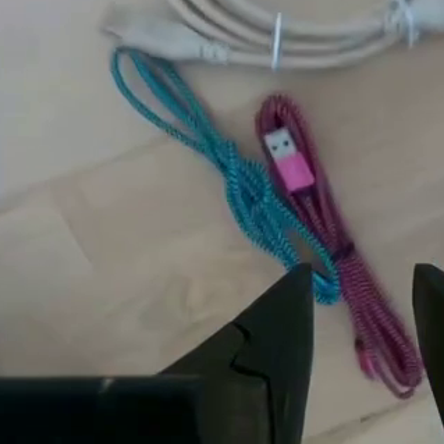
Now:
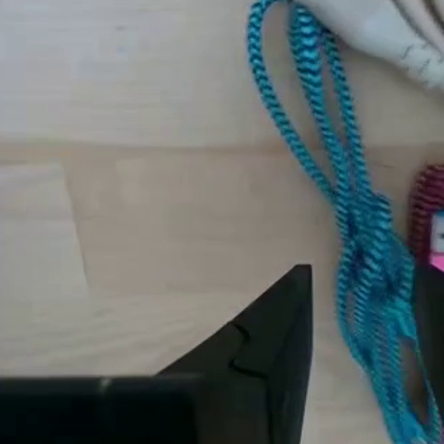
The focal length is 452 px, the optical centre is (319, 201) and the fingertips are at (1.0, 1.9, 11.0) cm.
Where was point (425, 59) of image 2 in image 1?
[213, 50]
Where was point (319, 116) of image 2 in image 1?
[177, 111]
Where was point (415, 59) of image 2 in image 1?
[208, 53]
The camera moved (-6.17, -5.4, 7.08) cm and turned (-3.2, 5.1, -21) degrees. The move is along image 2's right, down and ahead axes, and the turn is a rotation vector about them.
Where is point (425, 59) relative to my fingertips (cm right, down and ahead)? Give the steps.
In image 1: (213, 50)
Lens distortion: small
Corrected for the turn = (213, 50) rotated by (3.2, -5.1, 21) degrees = (237, -18)
Disparity in x = 237 - 425 = -188 px
Pixels from centre = 237 - 319 = -82 px
Depth = (focal length * move right - pixels from centre * move ahead) / disparity = (452 * (-6.17) - (-82) * 7.08) / (-188) = (-2788.84 - (-580.56)) / (-188) = -2208.28 / (-188) = 11.7 cm
Right of the camera = (x - centre x) * depth / focal length = (425 - 319) * 11.7 / 452 = 2.7 cm
Down from the camera = (y - centre y) * depth / focal length = (59 - 201) * 11.7 / 452 = -3.7 cm
From the fingertips = (right, down, depth) - fingertips = (2.7, -3.7, 11.7) - (1.0, 1.9, 11.0) = (1.7, -5.6, 0.7) cm
Between the fingers? no
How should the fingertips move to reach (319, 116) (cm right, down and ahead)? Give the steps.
In image 1: (177, 111)
Lens distortion: small
Corrected for the turn = (177, 111) rotated by (3.2, -5.1, 21) degrees = (179, 27)
Disparity in x = 179 - 319 = -140 px
Pixels from centre = 179 - 319 = -140 px
Depth = (focal length * move right - pixels from centre * move ahead) / disparity = (452 * (-6.17) - (-140) * 7.08) / (-140) = (-2788.84 - (-991.2)) / (-140) = -1797.64 / (-140) = 12.8 cm
Right of the camera = (x - centre x) * depth / focal length = (319 - 319) * 12.8 / 452 = 0.0 cm
Down from the camera = (y - centre y) * depth / focal length = (116 - 201) * 12.8 / 452 = -2.4 cm
From the fingertips = (right, down, depth) - fingertips = (0.0, -2.4, 12.8) - (1.0, 1.9, 11.0) = (-1.0, -4.3, 1.8) cm
Between the fingers? no
